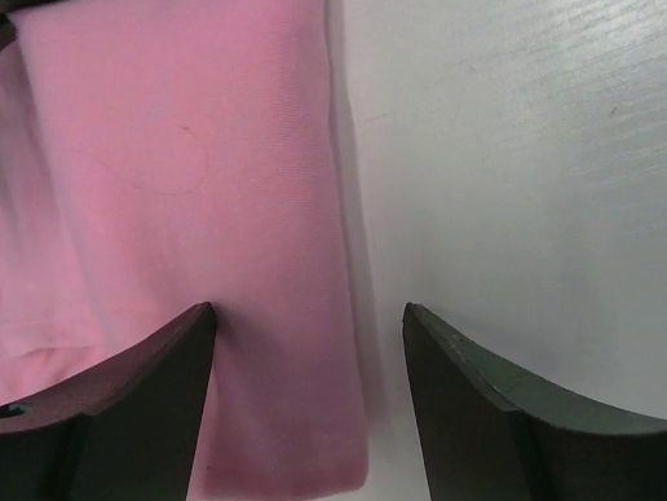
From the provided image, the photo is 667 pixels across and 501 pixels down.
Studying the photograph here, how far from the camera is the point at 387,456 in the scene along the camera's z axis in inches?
6.41

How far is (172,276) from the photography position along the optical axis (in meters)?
0.158

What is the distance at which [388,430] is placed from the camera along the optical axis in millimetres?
160

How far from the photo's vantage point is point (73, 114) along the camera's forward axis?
150 mm

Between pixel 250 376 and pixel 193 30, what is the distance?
0.101 meters

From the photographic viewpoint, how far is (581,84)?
11.0 centimetres

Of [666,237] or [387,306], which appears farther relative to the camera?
[387,306]

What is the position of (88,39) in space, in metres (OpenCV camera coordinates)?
(-0.070, -0.060, 0.142)

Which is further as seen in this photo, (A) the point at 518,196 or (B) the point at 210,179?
(B) the point at 210,179

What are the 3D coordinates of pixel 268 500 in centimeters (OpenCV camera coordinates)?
(-2.1, 8.0, 15.9)

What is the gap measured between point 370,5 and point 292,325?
89 mm

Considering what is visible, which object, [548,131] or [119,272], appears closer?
[548,131]

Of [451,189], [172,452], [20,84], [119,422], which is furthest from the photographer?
[20,84]

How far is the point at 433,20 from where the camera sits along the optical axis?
0.122m

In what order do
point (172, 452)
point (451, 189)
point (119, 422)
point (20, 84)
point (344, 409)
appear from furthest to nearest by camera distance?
point (20, 84) → point (344, 409) → point (451, 189) → point (172, 452) → point (119, 422)

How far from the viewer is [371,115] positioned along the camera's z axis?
0.445 feet

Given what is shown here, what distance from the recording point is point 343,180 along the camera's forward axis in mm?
145

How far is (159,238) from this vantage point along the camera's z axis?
154 mm

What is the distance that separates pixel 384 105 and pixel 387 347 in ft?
0.229

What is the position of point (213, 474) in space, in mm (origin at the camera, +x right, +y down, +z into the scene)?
(-39, 72, 160)

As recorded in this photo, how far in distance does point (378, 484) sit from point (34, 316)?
0.169 meters

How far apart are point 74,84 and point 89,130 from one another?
0.044 ft

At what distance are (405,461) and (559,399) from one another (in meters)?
0.089
